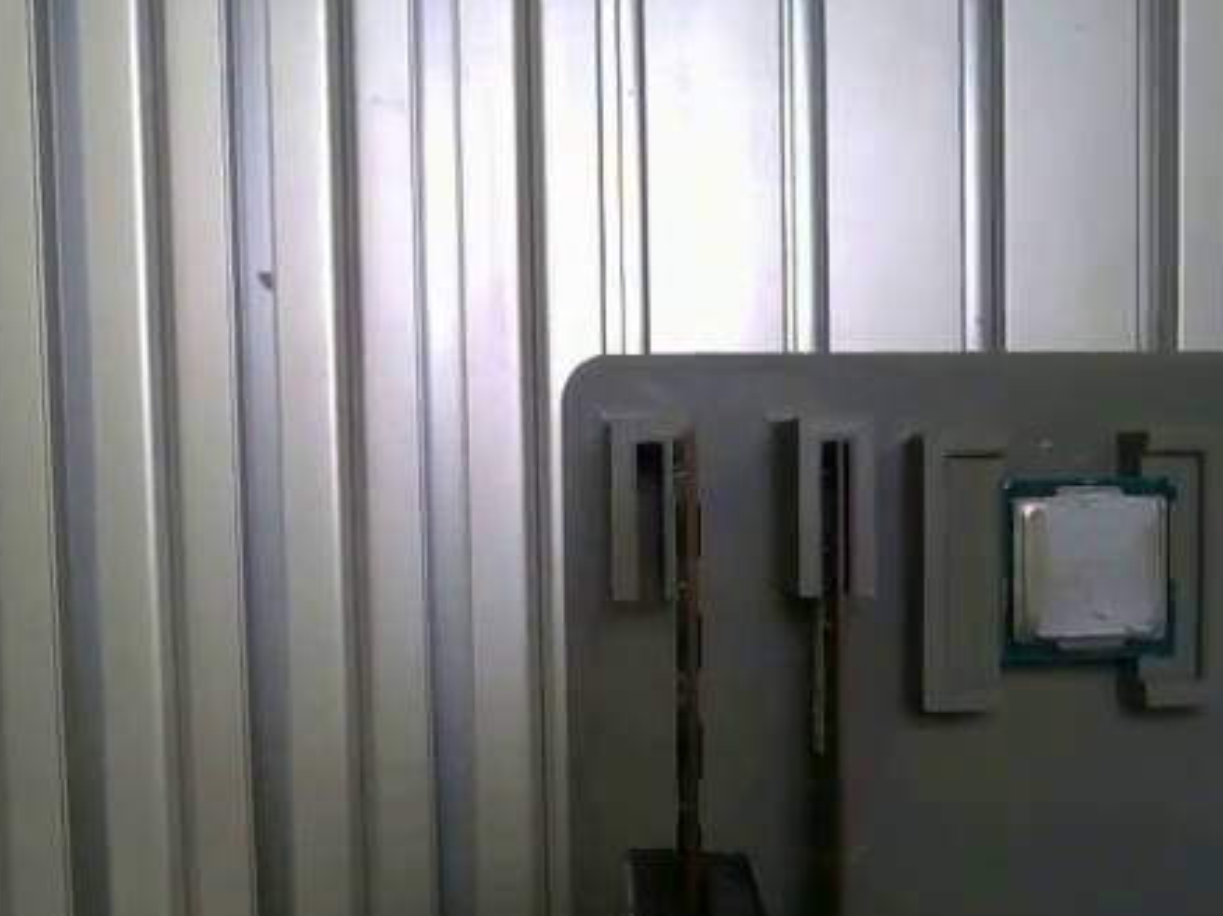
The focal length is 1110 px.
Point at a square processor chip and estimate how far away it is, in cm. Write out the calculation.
Location: (1087, 545)
Opposite edges: (1088, 482), (1091, 660)
Apparent size = sqrt((1091 - 1088)**2 + (660 - 482)**2) = 178 px
Real size ~ 3.7 cm
Distance = focal length * real size / apparent size = 1110 * 3.7 / 178 = 23.1 cm
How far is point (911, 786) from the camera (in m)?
0.24
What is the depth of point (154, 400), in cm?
23.4
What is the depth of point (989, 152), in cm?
23.8
